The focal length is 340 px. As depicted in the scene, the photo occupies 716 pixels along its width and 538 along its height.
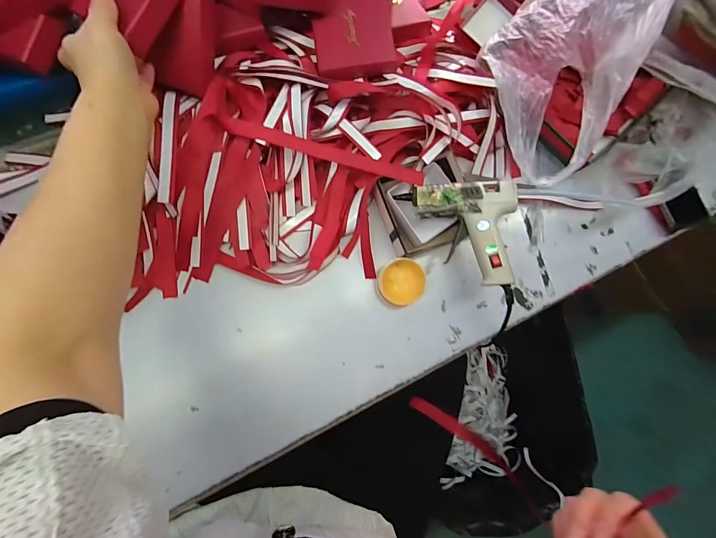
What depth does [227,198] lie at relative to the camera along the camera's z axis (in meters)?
0.378

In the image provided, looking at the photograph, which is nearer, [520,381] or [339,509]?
[339,509]

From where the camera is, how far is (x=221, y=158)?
370 mm

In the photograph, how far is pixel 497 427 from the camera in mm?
842

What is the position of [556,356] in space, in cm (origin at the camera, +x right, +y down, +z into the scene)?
(44.4, 19.7, 75.8)

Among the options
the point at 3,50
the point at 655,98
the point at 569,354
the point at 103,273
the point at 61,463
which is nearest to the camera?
the point at 61,463

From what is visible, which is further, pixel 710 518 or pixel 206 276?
pixel 710 518

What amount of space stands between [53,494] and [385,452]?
0.396 metres

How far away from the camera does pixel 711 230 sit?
59.5cm

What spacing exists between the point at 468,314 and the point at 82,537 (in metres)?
0.372

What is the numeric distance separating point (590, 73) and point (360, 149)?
23.5 cm

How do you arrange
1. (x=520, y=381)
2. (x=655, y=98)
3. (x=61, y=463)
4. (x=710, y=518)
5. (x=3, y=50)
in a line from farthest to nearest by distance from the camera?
(x=710, y=518) → (x=520, y=381) → (x=655, y=98) → (x=3, y=50) → (x=61, y=463)

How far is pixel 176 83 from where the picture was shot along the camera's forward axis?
362 millimetres

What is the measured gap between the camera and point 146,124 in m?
0.282

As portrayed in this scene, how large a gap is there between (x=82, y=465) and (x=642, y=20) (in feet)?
1.789

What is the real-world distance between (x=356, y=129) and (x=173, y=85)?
199mm

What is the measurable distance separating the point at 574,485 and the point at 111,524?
0.846 m

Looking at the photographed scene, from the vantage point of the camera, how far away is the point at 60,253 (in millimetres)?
203

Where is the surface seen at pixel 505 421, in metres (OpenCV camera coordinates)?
(0.396, 0.407, 0.907)

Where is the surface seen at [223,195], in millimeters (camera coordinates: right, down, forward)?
(-150, -82, 377)

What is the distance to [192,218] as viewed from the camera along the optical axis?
377 millimetres

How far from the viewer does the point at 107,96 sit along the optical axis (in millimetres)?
255

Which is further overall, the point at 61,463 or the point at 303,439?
the point at 303,439
